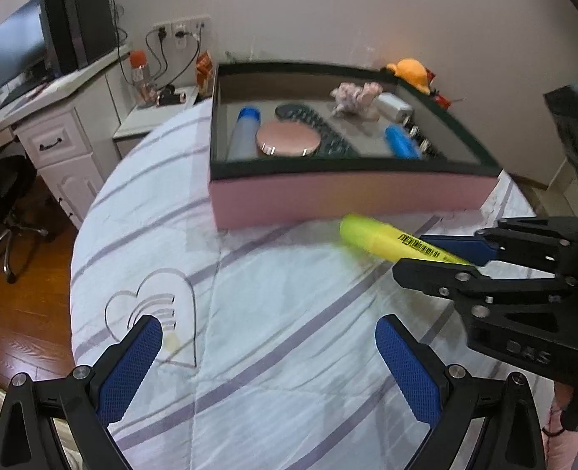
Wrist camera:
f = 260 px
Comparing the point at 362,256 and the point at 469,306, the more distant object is the point at 362,256.
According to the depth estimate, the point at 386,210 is 205 mm from the camera.
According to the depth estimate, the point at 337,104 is 325 mm from the camera.
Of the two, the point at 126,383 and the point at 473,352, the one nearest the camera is the point at 126,383.
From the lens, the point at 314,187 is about 171 mm away.
